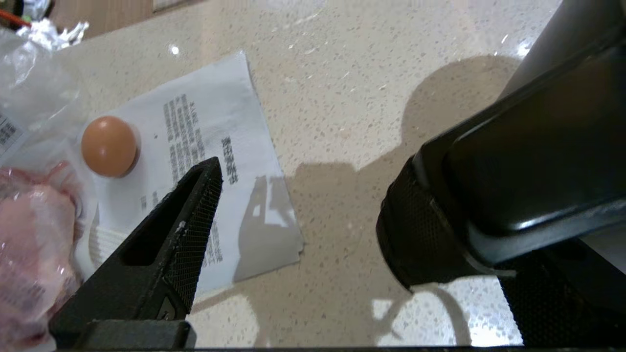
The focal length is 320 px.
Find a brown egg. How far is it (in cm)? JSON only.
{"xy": [107, 143], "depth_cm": 28.7}
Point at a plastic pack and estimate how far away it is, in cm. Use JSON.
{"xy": [49, 202], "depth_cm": 28.5}
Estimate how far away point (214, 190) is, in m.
0.115
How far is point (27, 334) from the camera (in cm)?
25.0
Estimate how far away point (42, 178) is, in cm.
30.8
